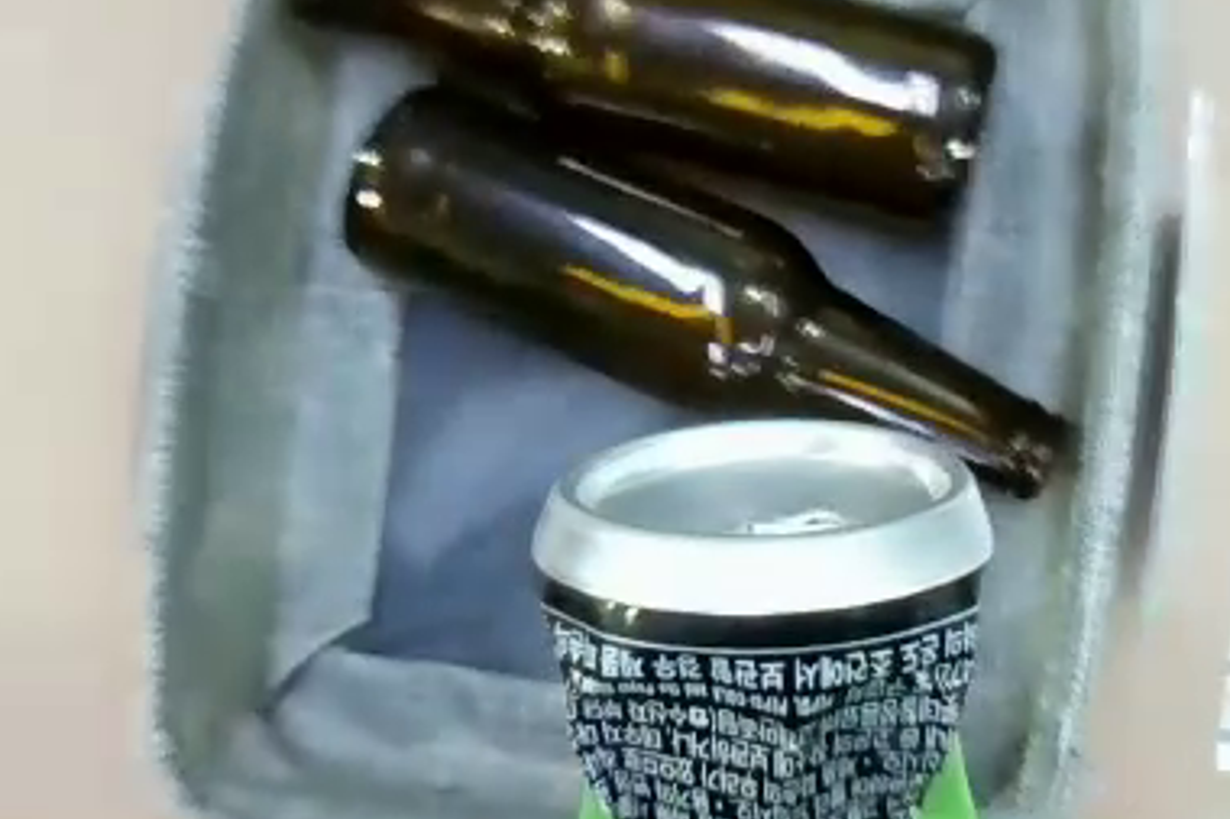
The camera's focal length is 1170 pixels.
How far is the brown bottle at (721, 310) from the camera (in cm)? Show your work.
Physical span ≈ 20.3 cm
Edges: (358, 162), (1060, 449)
Apparent span = √((1060 − 358)² + (449 − 162)²) = 758 px
Depth = focal length × physical span / apparent span = 1170 × 20.3 / 758 = 31.3 cm
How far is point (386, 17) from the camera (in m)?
0.293
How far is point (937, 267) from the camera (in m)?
0.327
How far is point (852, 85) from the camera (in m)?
0.276
